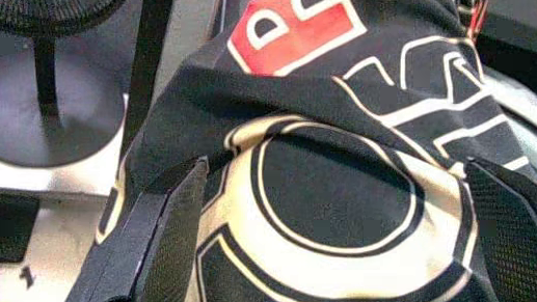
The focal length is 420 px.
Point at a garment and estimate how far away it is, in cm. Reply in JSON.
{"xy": [337, 110], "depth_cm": 13.8}
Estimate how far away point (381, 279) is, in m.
0.111
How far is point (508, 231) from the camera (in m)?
0.089
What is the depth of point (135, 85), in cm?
61.7
